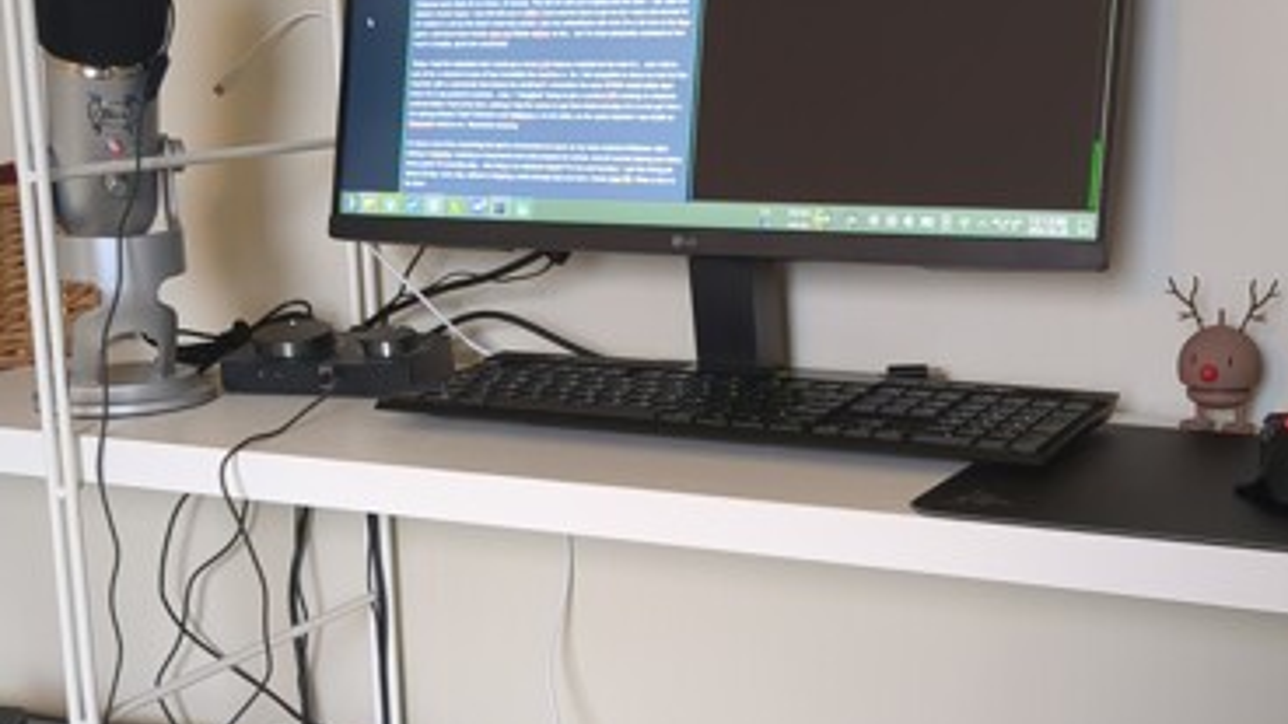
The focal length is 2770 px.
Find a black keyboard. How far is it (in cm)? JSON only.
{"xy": [771, 403], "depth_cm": 158.4}
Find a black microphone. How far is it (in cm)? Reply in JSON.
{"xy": [103, 68], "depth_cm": 167.4}
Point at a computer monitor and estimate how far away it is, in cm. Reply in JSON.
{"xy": [750, 1], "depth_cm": 164.9}
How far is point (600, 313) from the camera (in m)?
1.829
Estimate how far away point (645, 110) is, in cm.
168.1
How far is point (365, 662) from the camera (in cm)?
196.6
